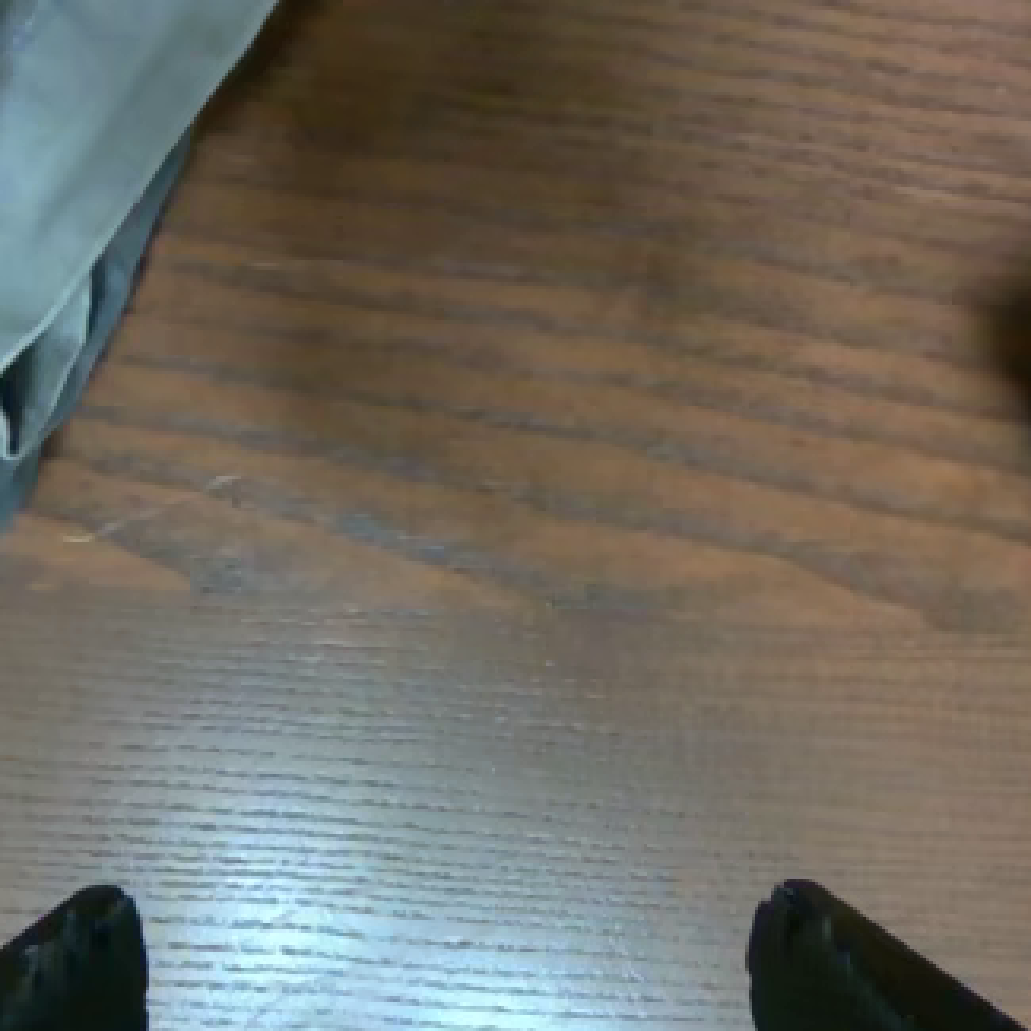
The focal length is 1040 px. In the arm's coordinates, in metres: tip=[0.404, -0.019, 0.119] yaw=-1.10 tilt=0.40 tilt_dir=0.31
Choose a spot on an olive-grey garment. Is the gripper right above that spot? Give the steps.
Olive-grey garment: at (80, 77)
Going straight down, the gripper lands at: (407, 691)
Gap right in the image: about -0.053 m
Gap up in the image: about 0.105 m
Image right, in the arm's axes = (cos(yaw), sin(yaw)) = (cos(-1.10), sin(-1.10)) = (0.454, -0.891)
Image up, in the arm's axes = (-sin(yaw), cos(yaw)) = (0.891, 0.454)
Move = gap right * image right + gap up * image up = -0.053 * (0.454, -0.891) + 0.105 * (0.891, 0.454) = (0.069, 0.095) m
New position = tip + move = (0.404, -0.019) + (0.069, 0.095) = (0.473, 0.076) m
Distance to move = sqrt(0.069^2 + 0.095^2) = 0.117 m
Lined up (within 0.02 m)? 0.117 >= 0.02, so no
